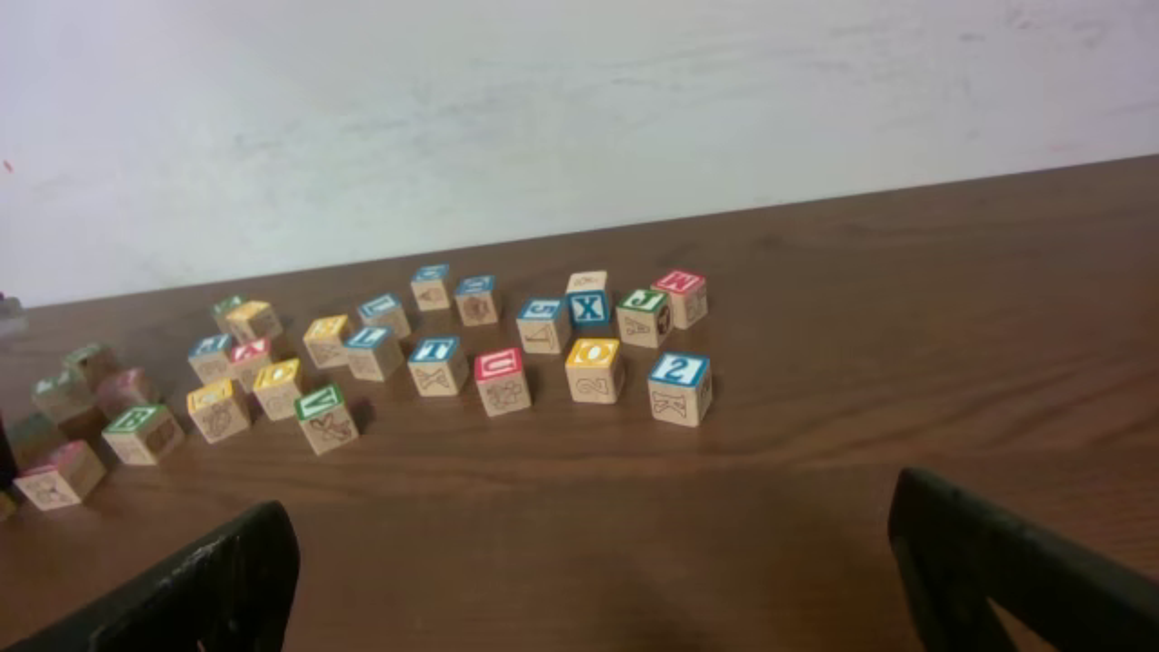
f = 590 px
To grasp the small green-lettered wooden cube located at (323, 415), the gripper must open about 3 centimetres.
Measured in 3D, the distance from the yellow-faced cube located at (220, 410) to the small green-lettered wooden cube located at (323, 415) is 9 centimetres.
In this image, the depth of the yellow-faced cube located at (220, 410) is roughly 41 centimetres.
